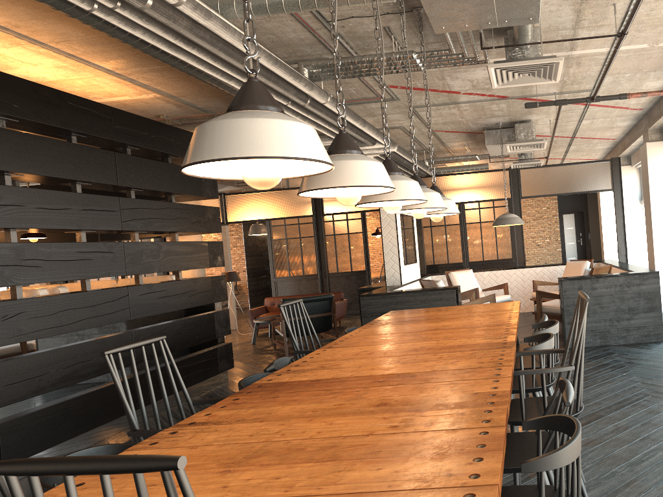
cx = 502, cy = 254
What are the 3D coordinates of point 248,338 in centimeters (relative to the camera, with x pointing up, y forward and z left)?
(-147, 933, 439)

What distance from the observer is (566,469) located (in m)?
1.78

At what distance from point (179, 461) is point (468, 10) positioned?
3335mm

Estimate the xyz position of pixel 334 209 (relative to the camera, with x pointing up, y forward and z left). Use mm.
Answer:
(885, 10684, 3334)

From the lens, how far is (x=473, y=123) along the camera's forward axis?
7.98 metres

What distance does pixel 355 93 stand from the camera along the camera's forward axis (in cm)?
600

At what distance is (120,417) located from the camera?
4503 mm

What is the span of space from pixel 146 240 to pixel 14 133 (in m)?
8.11

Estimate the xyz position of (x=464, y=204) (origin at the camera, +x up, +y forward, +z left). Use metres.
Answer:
(1.06, 11.60, 0.82)

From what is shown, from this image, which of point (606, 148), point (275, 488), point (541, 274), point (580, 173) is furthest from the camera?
point (606, 148)

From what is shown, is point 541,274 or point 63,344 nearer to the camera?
point 63,344

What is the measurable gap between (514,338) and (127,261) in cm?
374

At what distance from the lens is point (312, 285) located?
38.8 feet

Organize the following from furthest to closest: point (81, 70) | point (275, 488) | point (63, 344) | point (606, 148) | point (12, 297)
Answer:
point (606, 148)
point (81, 70)
point (63, 344)
point (12, 297)
point (275, 488)

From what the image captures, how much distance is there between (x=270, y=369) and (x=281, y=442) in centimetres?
169

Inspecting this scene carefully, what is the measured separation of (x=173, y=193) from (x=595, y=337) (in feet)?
15.6

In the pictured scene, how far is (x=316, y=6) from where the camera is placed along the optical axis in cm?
326

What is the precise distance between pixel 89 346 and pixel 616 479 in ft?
13.3

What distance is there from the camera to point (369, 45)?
4.64 m

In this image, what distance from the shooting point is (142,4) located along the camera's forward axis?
280cm

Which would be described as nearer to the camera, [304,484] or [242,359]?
[304,484]

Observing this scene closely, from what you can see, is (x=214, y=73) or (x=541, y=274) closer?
(x=214, y=73)

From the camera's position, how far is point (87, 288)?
4.35m
